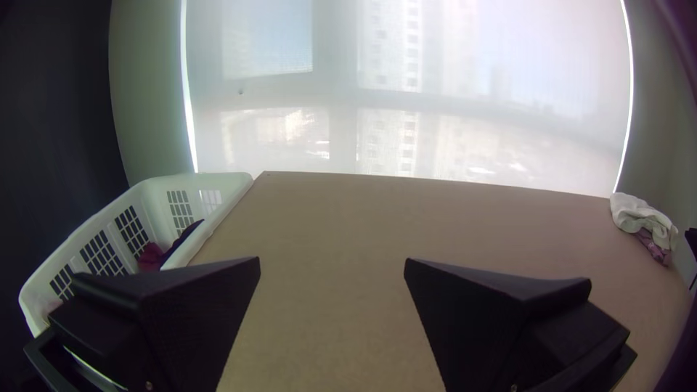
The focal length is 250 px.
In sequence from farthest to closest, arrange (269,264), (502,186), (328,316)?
(502,186), (269,264), (328,316)

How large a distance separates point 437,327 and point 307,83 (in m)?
0.743

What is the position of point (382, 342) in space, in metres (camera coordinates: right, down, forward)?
(0.049, 0.134, 0.208)

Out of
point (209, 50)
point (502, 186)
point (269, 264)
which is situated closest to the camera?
point (269, 264)

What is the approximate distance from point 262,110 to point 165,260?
539mm

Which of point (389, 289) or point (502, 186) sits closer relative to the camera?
point (389, 289)

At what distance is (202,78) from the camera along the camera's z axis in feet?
2.363

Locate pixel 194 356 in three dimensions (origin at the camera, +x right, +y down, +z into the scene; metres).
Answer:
(-0.040, 0.045, 0.054)

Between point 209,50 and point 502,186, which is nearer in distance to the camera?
point 502,186

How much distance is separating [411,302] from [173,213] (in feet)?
2.179

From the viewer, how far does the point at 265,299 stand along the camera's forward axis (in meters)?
0.258

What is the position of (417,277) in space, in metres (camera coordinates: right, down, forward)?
(0.036, 0.032, 0.097)

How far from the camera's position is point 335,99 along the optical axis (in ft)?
2.322

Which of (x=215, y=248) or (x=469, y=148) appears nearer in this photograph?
(x=215, y=248)

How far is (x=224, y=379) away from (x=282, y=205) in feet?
1.061

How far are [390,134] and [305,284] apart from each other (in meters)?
0.583

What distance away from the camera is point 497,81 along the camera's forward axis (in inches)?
23.19

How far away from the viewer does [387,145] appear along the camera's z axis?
750 millimetres

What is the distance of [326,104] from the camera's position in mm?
718

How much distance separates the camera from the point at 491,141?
2.232 ft

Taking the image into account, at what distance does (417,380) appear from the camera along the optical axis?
166 millimetres

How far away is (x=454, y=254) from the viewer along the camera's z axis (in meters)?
0.316

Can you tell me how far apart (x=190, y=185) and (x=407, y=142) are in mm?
641
